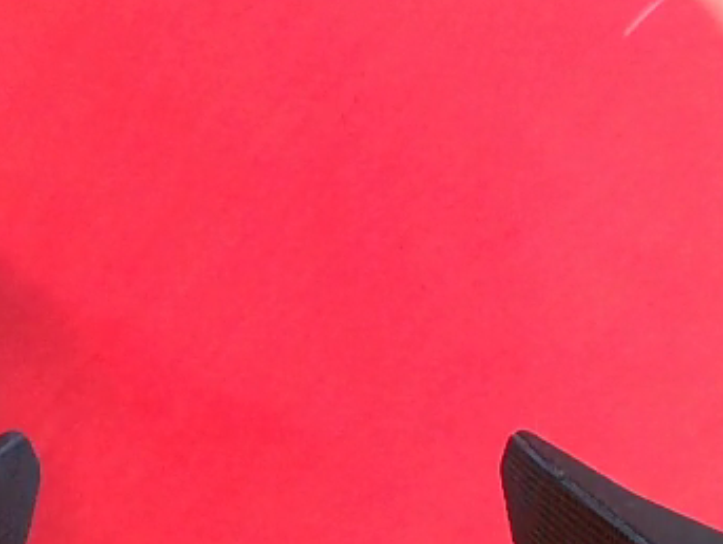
Estimate the camera's range to the spot at pixel <190, 173>.
Answer: about 222mm
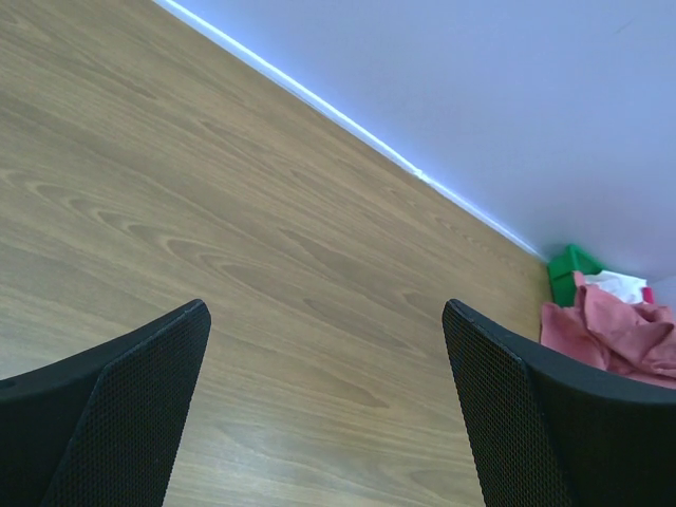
Estimate the camera's range to the spot at pixel <161, 161>.
Answer: about 428mm
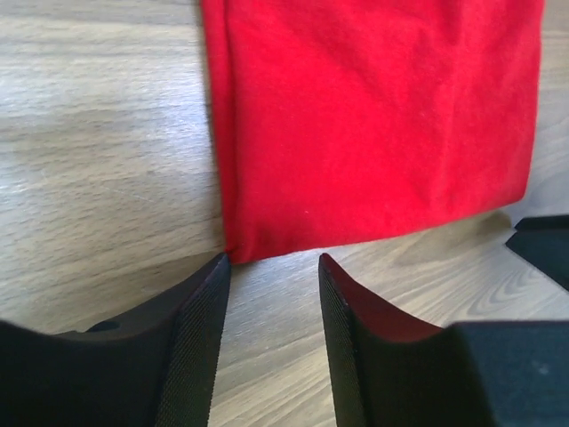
Estimate the camera's range to the spot at pixel <295, 225>.
Answer: about 157mm
